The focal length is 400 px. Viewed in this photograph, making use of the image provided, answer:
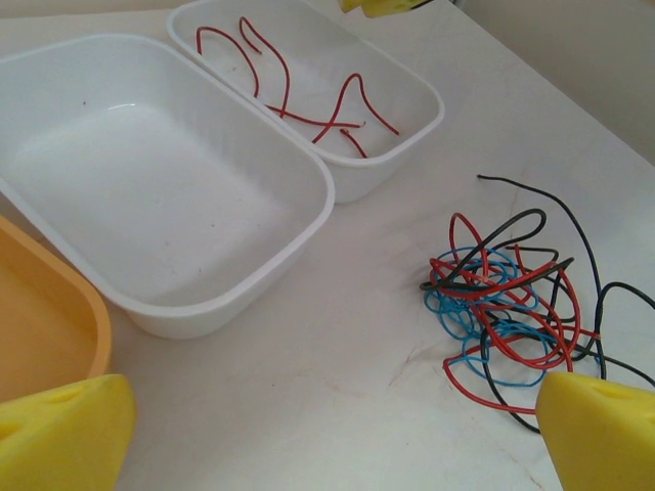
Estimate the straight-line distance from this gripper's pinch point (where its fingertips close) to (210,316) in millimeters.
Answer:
140

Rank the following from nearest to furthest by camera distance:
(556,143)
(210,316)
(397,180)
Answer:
(210,316), (397,180), (556,143)

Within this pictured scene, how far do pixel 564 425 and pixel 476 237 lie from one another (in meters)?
0.273

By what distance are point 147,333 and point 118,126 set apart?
0.638 ft

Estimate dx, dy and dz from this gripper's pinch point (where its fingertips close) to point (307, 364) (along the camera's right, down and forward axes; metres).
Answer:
(-0.015, 0.044, 0.172)

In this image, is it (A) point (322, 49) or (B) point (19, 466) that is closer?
(B) point (19, 466)

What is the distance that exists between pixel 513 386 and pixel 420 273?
0.347ft

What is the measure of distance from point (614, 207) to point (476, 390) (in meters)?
0.300

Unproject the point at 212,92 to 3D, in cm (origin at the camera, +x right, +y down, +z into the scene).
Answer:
(-9.1, -11.9, 31.4)

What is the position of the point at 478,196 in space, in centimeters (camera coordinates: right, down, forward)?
(14.9, -4.8, 39.8)

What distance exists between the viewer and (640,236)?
418 mm

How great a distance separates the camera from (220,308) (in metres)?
0.210

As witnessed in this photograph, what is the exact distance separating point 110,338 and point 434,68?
1.641ft

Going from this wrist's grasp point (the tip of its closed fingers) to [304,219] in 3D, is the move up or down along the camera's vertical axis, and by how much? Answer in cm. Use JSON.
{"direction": "up", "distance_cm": 5.4}

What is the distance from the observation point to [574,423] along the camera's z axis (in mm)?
81

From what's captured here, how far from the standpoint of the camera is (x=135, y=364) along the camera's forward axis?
24.2 centimetres

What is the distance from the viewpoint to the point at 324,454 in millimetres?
237

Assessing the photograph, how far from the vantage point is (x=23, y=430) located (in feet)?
0.221

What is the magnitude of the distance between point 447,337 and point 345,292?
0.083 m

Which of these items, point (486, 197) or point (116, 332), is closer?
point (116, 332)

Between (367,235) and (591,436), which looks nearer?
(591,436)

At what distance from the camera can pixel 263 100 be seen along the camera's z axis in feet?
1.335

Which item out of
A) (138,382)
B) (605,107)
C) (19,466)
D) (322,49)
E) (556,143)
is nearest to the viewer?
(19,466)

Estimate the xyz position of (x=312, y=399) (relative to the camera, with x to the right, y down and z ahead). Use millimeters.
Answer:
(-10, 97, 253)

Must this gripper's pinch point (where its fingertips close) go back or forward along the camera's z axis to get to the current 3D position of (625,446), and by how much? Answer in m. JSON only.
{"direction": "back", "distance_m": 0.027}

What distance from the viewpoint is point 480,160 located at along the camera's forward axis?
1.421 ft

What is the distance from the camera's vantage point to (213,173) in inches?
13.30
